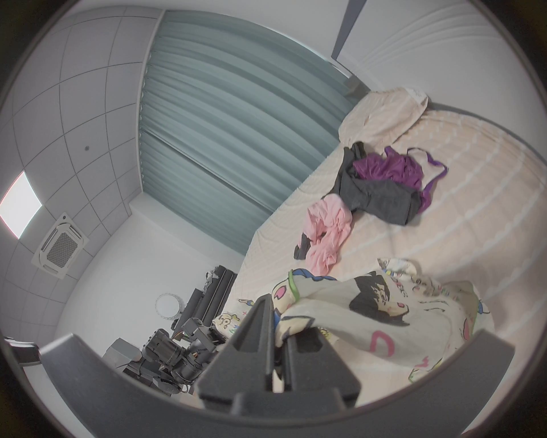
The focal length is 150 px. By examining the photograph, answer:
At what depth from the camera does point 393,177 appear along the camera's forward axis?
1.105 feet

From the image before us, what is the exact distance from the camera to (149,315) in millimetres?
1936

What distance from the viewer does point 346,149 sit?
1.746 ft

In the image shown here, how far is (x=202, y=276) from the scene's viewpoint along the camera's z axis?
281.7 centimetres

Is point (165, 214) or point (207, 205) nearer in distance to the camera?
point (207, 205)

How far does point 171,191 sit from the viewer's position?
7.828 ft

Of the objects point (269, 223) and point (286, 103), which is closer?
point (286, 103)

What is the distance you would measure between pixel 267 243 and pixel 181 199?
6.997 feet

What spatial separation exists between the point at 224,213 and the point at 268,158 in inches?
49.53

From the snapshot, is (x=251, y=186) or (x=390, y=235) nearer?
(x=390, y=235)

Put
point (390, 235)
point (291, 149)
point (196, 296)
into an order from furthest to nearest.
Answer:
point (196, 296), point (291, 149), point (390, 235)

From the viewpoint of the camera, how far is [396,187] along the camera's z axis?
0.981ft

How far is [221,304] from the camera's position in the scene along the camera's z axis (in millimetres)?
2431

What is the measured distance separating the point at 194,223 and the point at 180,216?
36.4 centimetres

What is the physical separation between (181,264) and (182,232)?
26.47 inches

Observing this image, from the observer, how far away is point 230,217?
2.41 m

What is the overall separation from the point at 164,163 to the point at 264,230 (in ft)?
6.54

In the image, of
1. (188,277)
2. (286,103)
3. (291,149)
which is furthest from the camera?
(188,277)

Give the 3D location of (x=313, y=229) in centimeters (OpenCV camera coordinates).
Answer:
(15.5, 3.7, 55.1)

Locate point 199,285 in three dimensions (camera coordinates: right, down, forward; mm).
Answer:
(-1513, 1352, 2710)

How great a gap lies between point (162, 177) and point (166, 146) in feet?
2.27

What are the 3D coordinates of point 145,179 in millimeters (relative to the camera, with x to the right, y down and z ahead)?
(-2633, -827, 2384)

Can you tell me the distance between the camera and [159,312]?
2.05m
